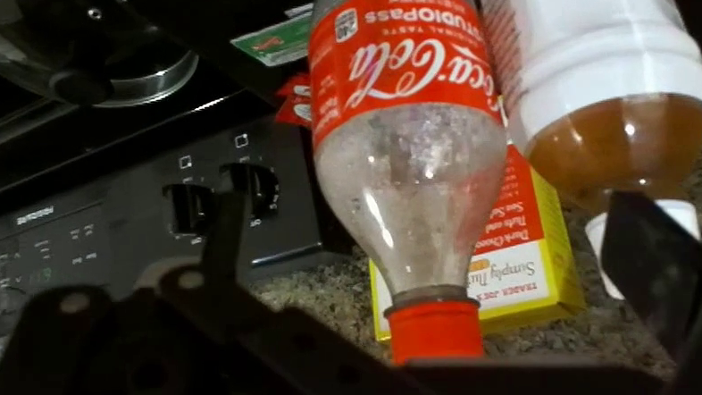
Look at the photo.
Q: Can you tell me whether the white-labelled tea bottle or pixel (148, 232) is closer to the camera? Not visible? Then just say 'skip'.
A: The white-labelled tea bottle.
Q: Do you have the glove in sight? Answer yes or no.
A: No.
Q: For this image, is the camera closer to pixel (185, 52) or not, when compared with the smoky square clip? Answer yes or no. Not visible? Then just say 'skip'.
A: skip
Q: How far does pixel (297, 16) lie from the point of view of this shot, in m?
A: 0.382 meters.
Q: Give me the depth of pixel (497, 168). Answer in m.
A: 0.236 meters.
